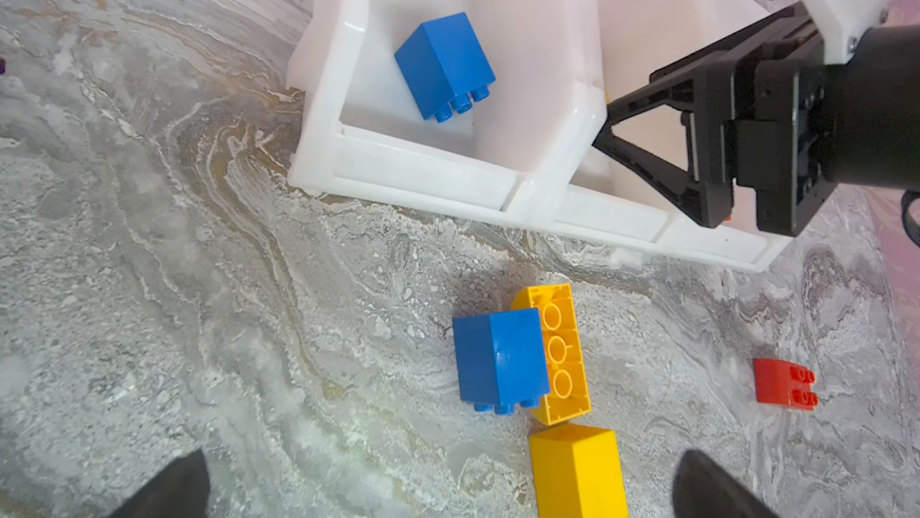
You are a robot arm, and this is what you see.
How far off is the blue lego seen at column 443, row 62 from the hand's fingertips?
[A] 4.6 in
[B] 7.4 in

B

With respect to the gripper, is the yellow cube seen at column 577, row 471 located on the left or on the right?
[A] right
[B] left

A

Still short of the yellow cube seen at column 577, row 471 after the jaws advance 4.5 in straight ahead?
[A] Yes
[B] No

B

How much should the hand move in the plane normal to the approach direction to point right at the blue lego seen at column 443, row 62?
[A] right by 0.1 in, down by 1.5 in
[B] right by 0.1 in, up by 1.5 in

B

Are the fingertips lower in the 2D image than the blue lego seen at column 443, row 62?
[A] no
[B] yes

B

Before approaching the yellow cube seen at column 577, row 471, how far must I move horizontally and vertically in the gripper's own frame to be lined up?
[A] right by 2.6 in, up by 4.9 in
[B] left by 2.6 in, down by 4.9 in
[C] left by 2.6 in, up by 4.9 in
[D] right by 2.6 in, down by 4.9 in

D

